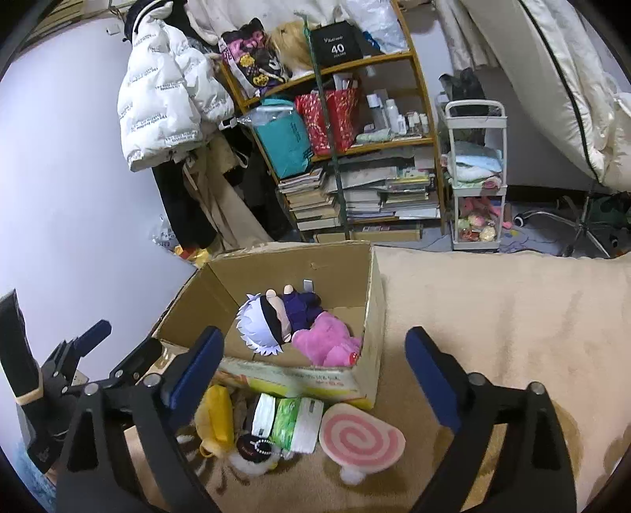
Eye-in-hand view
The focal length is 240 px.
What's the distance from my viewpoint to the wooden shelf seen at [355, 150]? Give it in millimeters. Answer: 829 millimeters
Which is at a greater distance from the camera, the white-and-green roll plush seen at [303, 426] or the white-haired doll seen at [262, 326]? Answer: the white-haired doll
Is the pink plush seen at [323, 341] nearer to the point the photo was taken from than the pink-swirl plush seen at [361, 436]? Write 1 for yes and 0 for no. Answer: 0
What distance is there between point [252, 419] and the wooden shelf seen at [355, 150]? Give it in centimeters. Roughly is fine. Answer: 88 centimeters
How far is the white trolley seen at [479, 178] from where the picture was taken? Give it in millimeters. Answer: 601 millimeters
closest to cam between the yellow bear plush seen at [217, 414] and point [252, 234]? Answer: the yellow bear plush seen at [217, 414]
